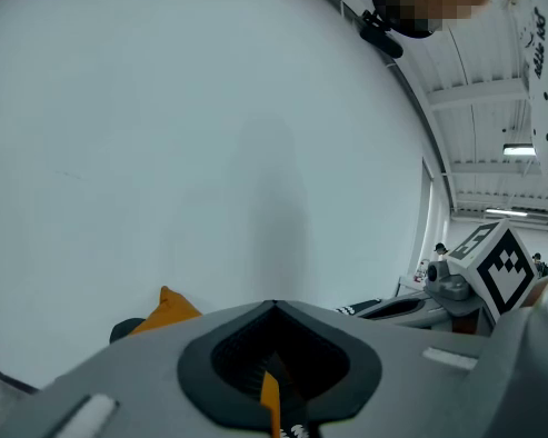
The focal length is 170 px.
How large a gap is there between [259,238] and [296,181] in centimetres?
25.2

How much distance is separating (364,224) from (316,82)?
773 mm

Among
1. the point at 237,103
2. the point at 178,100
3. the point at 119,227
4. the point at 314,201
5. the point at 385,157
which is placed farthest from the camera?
the point at 385,157

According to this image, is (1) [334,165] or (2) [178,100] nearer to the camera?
(2) [178,100]

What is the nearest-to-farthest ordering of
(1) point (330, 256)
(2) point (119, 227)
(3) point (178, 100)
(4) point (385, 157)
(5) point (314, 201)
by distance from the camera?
(2) point (119, 227) < (3) point (178, 100) < (5) point (314, 201) < (1) point (330, 256) < (4) point (385, 157)

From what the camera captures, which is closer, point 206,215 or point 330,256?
point 206,215

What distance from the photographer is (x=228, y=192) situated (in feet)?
1.617

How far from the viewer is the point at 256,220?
21.56 inches

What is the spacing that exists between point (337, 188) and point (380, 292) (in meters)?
0.980

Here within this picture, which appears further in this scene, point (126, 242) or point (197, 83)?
point (197, 83)

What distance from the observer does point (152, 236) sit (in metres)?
0.390

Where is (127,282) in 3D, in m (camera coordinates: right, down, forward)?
(-0.398, 0.172, 0.353)

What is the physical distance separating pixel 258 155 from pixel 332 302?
31.11 inches

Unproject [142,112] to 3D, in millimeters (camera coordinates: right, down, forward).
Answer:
(-355, -289, 343)

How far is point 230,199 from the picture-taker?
1.636 feet

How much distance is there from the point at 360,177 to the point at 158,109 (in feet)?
3.038

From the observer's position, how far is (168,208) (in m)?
0.408

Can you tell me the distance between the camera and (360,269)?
911 millimetres

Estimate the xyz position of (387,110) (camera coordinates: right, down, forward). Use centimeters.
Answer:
(88.1, -85.1, 103.0)

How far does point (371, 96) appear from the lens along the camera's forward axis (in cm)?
90.6

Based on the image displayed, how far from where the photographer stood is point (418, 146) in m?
1.484

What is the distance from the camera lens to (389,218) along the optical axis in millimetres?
1071

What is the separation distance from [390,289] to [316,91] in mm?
1575
